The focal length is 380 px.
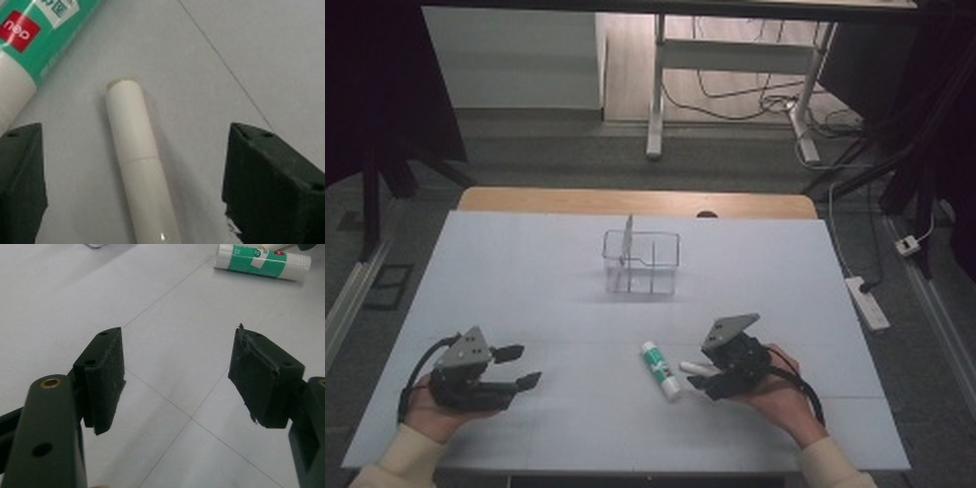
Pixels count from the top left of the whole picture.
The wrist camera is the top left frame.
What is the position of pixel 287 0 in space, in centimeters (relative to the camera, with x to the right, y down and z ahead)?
(4.8, -4.8, 16.1)

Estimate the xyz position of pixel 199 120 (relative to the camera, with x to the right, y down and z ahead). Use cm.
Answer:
(1.2, -0.1, 13.7)

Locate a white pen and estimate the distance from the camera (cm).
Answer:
(150, 202), 11.3 cm

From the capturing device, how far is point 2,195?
63 millimetres

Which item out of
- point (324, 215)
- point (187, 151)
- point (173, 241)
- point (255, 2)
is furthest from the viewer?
point (255, 2)

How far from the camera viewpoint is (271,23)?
156 millimetres

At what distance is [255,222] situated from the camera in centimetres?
8.6

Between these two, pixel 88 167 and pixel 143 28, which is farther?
pixel 143 28

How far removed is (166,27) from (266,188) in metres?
0.085

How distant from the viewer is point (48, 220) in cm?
11.6

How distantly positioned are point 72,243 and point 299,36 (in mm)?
114

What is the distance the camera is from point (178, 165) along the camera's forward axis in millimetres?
130

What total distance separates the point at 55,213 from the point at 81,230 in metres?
0.010

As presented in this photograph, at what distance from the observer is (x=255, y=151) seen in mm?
85

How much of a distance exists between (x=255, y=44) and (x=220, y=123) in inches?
1.40

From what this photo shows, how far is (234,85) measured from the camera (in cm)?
14.4

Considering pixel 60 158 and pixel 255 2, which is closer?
pixel 60 158

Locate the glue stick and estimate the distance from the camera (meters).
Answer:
(37, 27), 0.111 meters

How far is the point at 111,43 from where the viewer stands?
0.461ft
